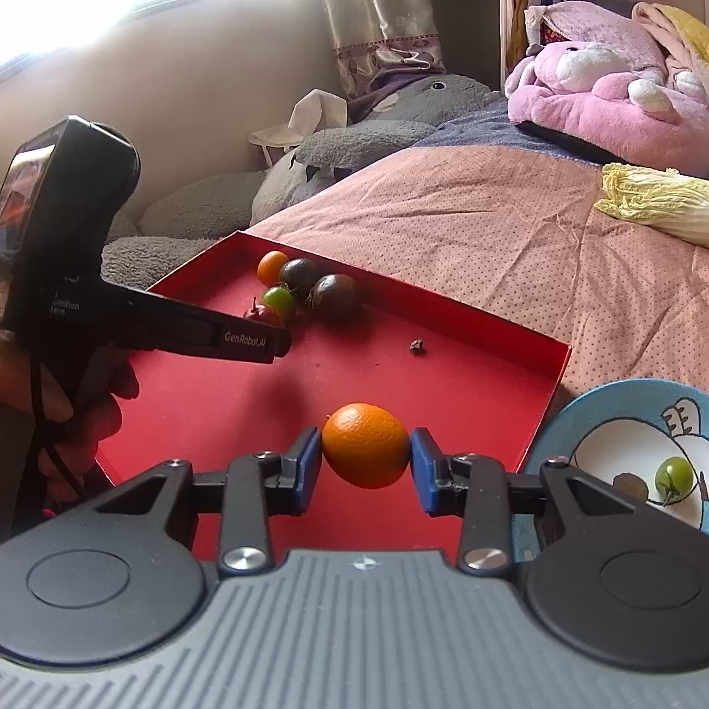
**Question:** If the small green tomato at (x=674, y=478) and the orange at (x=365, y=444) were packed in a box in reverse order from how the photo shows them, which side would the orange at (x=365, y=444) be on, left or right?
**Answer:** right

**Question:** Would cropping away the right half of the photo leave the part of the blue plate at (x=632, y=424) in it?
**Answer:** no

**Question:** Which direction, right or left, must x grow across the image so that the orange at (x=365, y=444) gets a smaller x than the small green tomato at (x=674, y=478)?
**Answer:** right

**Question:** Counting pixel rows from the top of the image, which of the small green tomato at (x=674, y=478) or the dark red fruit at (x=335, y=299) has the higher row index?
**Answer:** the small green tomato

